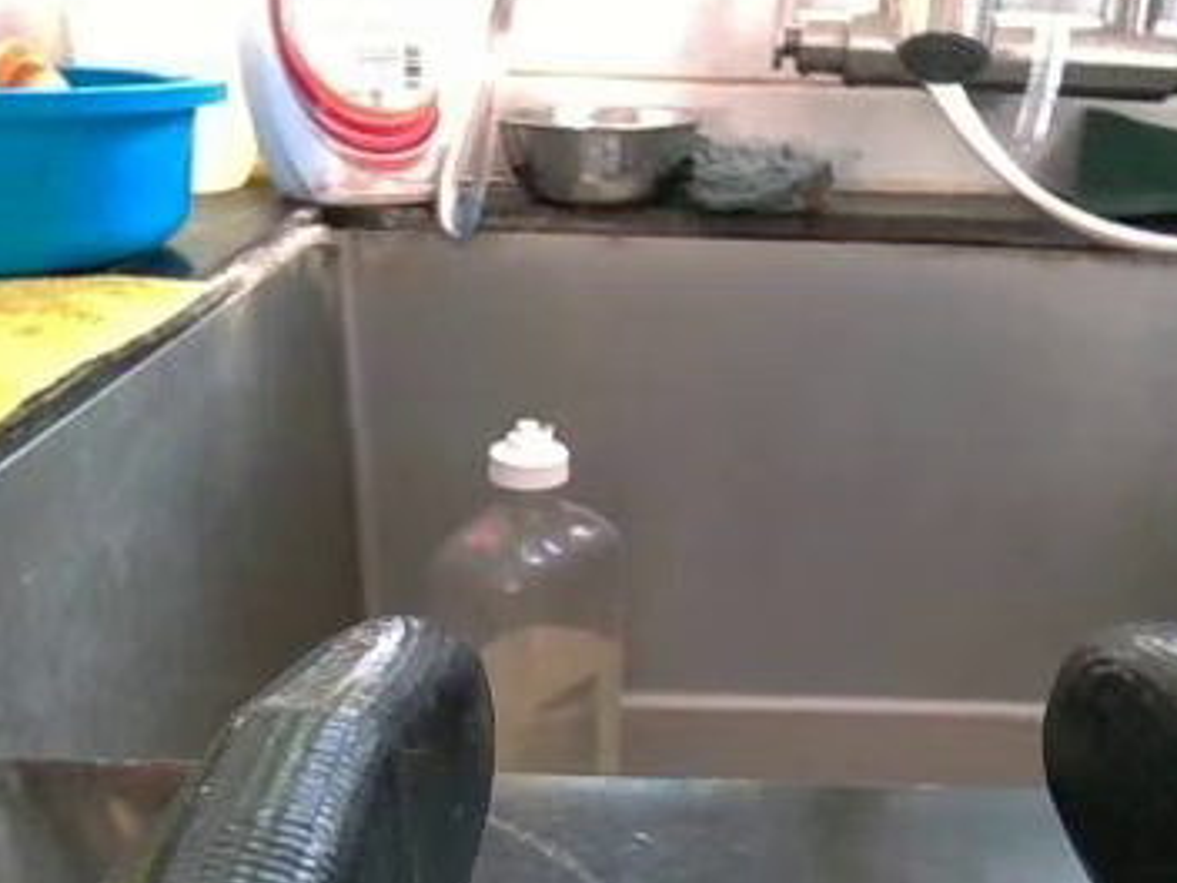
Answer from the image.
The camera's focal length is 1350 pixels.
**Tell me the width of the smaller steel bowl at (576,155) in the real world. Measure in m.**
around 0.040 meters

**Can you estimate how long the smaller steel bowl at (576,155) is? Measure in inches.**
around 2.8 inches

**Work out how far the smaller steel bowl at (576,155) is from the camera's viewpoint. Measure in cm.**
around 53.7 centimeters

